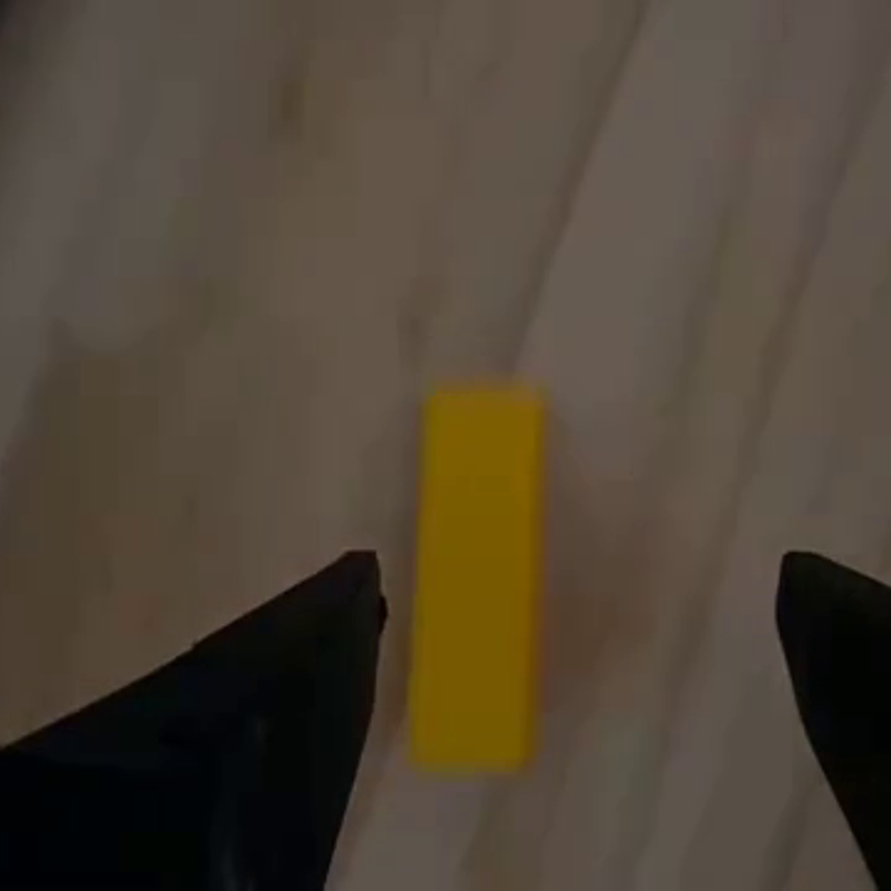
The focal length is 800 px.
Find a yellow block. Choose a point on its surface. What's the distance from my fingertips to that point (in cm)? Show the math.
Where the fingertips would meet: at (594, 592), depth: about 11.0 cm
Yellow block: at (476, 570), depth: about 15.7 cm
Ahead = object depth - fingertip depth = 15.7 - 11.0 = 4.7 cm
Right of the fingertips: about -1.9 cm
Down from the fingertips: about 0.4 cm
Distance = sqrt(ahead^2 + right^2 + down^2) = sqrt(4.7^2 + (-1.9)^2 + 0.4^2) = 5.1 cm
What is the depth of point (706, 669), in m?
0.175
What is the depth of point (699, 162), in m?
0.182
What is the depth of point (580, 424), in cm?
17.6
